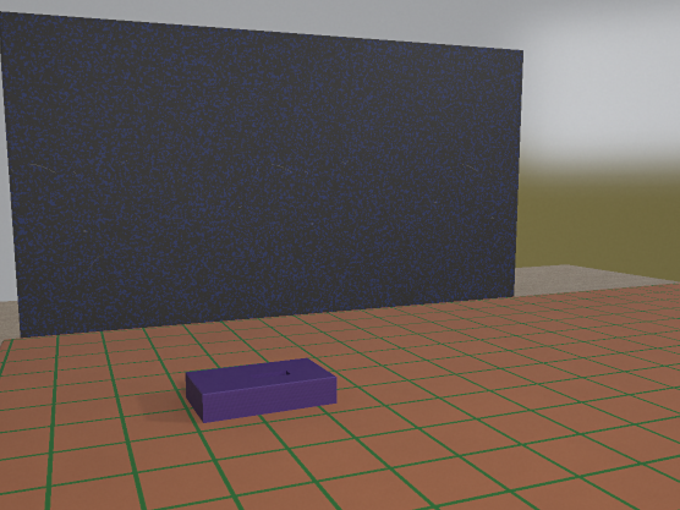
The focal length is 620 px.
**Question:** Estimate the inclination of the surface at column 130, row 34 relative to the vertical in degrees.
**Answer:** 0

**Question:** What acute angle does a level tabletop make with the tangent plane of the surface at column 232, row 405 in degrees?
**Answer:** 90

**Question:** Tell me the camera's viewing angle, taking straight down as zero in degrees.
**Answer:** 84

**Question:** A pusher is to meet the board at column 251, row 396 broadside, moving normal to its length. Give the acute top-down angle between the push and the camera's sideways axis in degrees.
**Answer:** 64

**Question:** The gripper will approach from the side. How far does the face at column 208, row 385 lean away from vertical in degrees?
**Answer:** 90

